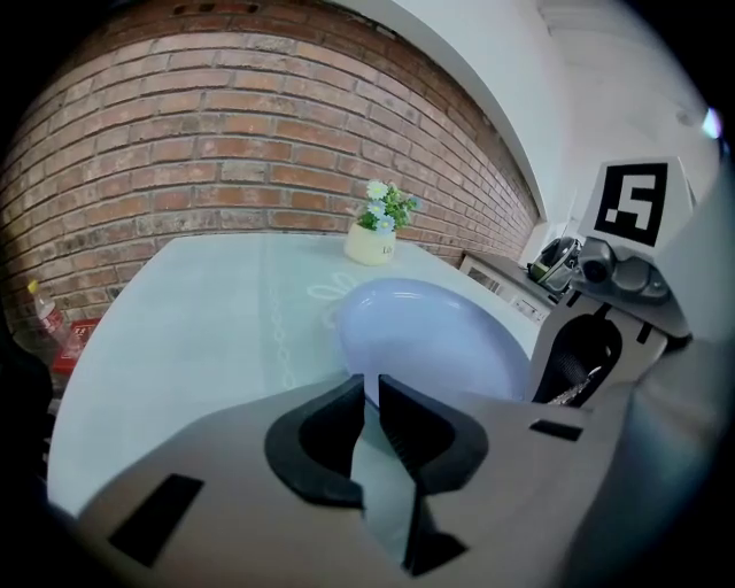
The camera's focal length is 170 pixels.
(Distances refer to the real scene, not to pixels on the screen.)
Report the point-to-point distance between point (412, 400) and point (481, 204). ~1138 mm
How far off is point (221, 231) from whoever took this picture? ~351 mm
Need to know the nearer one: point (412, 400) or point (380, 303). point (412, 400)
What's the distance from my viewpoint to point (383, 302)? ~244 mm
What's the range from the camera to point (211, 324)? ~149 mm
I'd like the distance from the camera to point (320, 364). ~152 mm
